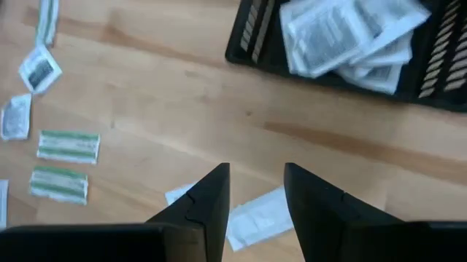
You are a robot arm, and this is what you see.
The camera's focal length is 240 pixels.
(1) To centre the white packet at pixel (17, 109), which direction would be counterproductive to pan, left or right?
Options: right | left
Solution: right
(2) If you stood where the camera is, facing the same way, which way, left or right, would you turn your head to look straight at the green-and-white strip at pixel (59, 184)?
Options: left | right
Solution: left
